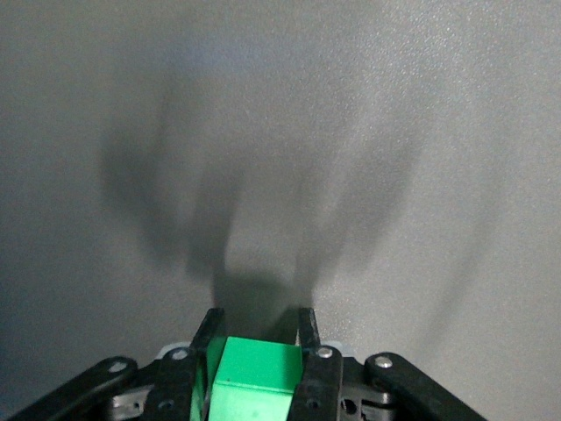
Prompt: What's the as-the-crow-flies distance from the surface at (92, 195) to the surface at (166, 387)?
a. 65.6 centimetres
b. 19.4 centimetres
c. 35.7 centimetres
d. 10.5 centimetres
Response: d

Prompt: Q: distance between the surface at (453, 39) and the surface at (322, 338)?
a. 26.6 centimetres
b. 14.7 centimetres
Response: b

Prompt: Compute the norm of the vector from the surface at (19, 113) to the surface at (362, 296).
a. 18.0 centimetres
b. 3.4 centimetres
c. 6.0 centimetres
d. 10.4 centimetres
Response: a

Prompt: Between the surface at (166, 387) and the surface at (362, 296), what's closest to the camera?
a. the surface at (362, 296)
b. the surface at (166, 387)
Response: b

